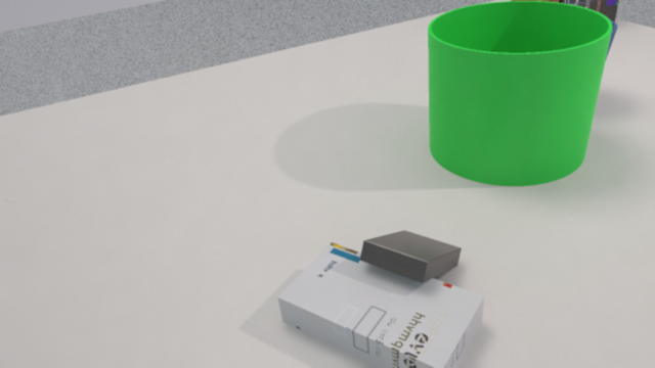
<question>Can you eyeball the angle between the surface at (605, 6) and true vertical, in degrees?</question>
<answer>0°</answer>
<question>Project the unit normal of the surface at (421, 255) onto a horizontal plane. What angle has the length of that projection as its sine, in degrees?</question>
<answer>27°</answer>
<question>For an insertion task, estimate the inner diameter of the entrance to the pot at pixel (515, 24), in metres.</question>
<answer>0.159 m</answer>
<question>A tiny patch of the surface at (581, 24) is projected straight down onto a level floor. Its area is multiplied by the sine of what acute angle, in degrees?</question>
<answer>1°</answer>
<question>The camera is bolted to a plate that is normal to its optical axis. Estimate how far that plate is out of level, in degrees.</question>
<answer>57°</answer>
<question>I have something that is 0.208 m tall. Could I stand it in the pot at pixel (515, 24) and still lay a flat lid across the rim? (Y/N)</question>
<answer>N</answer>
